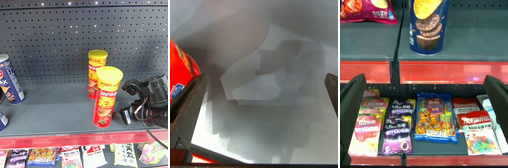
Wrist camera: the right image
**With the gripper opened to 7 cm, will the candy bags @ (435,116) fit between the fingers? Return a boolean.**
false

**What's the camera depth reading for the candy bags @ (435,116)?**
approx. 62.7 cm

